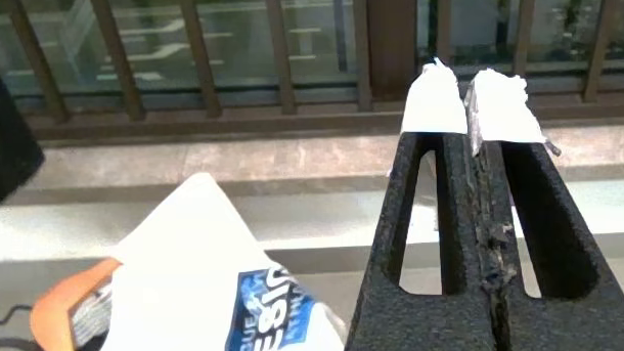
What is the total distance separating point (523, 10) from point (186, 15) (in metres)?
0.50

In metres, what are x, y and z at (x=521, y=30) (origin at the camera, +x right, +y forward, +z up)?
(0.318, 0.960, 0.221)

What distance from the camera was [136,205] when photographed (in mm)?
1174

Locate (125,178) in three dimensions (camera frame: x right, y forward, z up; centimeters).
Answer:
(-29.2, 111.6, -0.1)

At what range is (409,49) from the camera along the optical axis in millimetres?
1023

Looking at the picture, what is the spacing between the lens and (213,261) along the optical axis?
90.2 cm

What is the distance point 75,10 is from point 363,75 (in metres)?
0.44

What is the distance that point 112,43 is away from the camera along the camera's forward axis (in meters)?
1.04

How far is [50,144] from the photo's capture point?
116.8 centimetres

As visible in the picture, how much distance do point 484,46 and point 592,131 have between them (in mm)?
242

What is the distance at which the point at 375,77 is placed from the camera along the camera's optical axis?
1064 mm

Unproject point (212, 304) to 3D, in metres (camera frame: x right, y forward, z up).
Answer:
(-0.119, 0.865, -0.157)

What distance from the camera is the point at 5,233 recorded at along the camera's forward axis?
1240 millimetres

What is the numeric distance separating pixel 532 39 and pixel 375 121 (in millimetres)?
287

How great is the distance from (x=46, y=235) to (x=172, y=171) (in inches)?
11.35

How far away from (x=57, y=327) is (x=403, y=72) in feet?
1.97

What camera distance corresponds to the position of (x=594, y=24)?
973 mm

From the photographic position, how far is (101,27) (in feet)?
3.34
